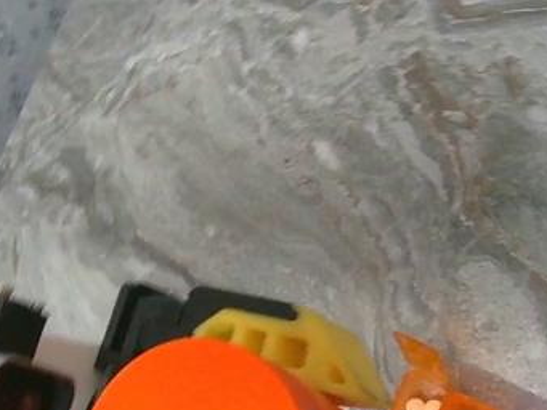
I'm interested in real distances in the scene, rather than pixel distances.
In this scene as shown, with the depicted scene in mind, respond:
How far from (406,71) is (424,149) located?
6.5 centimetres

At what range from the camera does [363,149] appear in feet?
1.467

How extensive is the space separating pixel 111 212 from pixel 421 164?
11.88 inches

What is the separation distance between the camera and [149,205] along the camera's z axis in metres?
0.557

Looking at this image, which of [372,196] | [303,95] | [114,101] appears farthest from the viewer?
[114,101]

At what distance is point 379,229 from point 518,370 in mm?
126

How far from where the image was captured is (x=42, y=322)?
187 mm

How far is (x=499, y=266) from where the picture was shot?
14.41 inches

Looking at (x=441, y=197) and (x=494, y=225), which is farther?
(x=441, y=197)

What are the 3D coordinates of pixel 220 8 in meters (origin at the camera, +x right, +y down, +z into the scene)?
(-0.049, -0.182, 0.587)

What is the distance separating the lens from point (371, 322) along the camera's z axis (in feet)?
1.317

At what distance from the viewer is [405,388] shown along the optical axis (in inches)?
14.08

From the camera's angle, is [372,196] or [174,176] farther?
[174,176]

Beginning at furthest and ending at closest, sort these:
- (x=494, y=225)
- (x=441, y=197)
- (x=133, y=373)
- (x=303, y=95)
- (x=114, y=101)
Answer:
1. (x=114, y=101)
2. (x=303, y=95)
3. (x=441, y=197)
4. (x=494, y=225)
5. (x=133, y=373)

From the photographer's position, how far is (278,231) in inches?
18.41

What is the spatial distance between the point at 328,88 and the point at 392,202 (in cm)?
11.4

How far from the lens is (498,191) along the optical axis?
381 mm

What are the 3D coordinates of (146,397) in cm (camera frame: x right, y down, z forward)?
(-2.6, 4.0, 12.8)

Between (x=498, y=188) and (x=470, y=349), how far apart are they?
0.100 meters

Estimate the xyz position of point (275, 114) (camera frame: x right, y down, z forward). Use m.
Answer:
(0.001, -0.072, 0.506)

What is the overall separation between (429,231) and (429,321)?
5.8 centimetres

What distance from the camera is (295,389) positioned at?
0.424 ft
